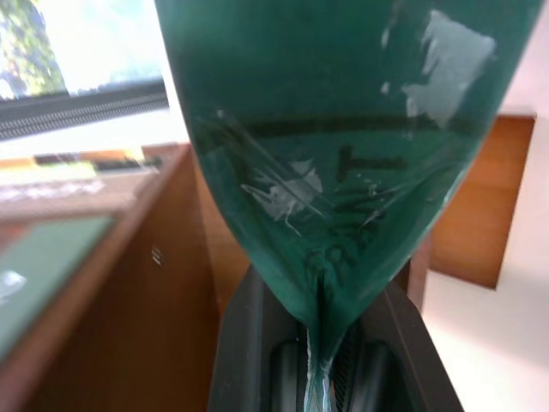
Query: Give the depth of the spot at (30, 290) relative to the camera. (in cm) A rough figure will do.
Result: It's roughly 13 cm from the lens.
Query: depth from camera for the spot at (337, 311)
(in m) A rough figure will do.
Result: It's about 0.06 m away.
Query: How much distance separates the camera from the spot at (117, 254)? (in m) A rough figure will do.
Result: Around 0.14 m.
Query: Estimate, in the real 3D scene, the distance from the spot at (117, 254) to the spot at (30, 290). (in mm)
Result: roughly 33 mm
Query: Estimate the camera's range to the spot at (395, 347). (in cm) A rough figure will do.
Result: About 6 cm.
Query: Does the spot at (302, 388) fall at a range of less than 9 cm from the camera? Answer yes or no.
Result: Yes.
